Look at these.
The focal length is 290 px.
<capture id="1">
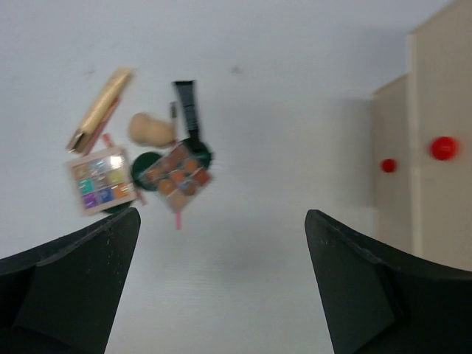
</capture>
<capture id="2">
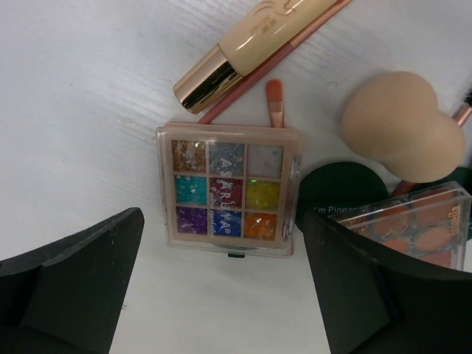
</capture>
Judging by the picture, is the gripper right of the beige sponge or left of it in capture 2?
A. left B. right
A
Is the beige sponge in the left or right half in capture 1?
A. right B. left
B
